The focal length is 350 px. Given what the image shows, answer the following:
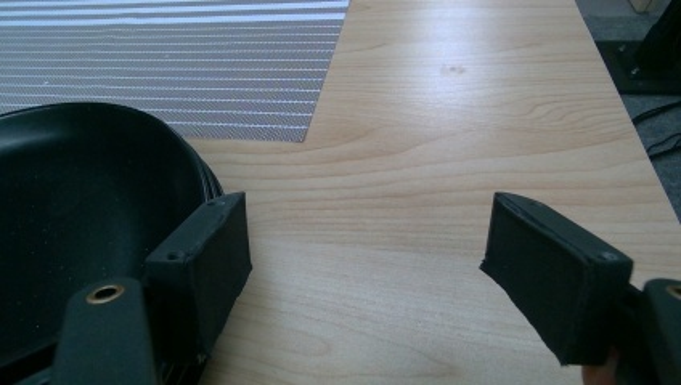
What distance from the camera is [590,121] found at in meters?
0.20

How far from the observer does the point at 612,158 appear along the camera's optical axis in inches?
7.32

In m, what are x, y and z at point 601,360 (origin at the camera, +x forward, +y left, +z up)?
(0.068, -0.052, -0.033)

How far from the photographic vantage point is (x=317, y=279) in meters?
0.16

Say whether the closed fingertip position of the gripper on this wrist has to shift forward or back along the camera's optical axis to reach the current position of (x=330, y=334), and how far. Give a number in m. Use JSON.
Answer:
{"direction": "forward", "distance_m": 0.036}

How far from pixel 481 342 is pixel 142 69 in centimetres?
31.8

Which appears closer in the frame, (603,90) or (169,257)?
(169,257)

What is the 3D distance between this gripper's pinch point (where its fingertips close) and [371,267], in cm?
6.0

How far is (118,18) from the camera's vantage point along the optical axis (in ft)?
1.18

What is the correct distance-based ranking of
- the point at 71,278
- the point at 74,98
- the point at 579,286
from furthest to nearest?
1. the point at 74,98
2. the point at 71,278
3. the point at 579,286

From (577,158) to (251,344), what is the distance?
191 millimetres

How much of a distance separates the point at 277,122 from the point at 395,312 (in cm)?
14.4

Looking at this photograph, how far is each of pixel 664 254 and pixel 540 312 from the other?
0.12 meters

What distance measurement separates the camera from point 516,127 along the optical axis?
20.7cm

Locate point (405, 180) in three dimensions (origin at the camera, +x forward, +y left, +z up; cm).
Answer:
(19.3, -3.6, 0.6)

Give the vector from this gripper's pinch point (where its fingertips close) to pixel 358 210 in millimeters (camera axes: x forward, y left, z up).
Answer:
(72, -1, -3)

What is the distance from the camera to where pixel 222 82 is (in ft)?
0.88

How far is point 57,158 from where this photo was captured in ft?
0.66

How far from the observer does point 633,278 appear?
148 mm

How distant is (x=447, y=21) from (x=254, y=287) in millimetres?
256

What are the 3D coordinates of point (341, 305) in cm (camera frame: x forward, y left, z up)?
(15.5, -0.1, -5.0)

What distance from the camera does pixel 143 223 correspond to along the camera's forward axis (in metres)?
0.18

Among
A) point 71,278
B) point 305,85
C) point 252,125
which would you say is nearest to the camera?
point 71,278

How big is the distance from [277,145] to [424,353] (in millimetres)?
145

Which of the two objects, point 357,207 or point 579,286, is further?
point 357,207

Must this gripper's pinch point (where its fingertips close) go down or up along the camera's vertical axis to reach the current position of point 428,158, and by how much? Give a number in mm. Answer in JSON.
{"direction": "up", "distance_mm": 26}

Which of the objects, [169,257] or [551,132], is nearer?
[169,257]
